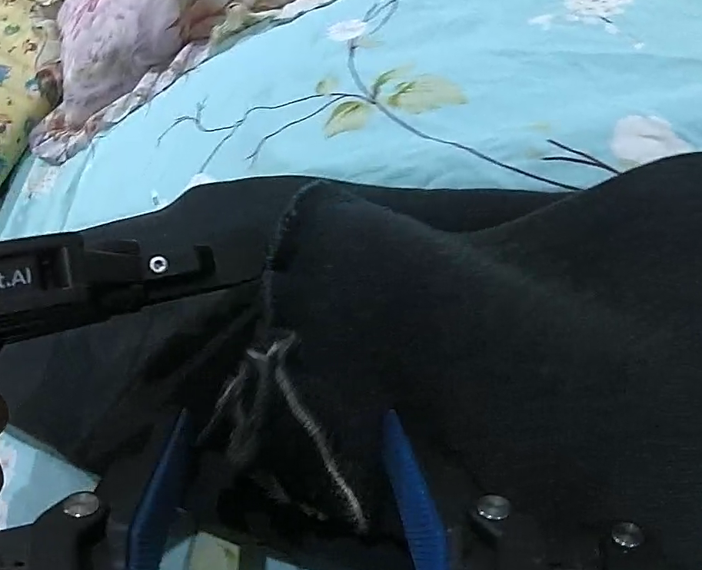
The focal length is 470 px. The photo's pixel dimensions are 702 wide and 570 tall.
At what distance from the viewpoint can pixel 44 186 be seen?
470mm

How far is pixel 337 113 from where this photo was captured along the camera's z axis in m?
0.263

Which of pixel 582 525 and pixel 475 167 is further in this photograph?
pixel 475 167

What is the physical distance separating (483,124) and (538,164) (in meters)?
0.041

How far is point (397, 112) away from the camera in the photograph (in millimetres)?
238

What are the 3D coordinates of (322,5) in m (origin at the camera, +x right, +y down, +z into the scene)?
(-0.018, -0.246, 0.365)

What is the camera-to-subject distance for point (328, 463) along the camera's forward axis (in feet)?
0.422

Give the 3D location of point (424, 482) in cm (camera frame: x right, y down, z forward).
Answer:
(1.5, 3.8, 8.6)

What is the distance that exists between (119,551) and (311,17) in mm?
406

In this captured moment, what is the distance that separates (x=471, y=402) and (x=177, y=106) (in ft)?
1.275

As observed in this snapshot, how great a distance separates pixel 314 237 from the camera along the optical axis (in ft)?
0.495

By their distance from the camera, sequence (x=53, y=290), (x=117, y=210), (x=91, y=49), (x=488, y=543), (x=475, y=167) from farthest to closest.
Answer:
1. (x=91, y=49)
2. (x=117, y=210)
3. (x=475, y=167)
4. (x=53, y=290)
5. (x=488, y=543)

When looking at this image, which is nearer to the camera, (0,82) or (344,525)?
(344,525)

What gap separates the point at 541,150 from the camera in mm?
175

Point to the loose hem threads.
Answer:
[291,402]

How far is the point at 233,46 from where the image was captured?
0.402 metres

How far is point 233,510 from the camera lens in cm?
14.6

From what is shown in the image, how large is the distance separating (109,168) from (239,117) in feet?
0.551
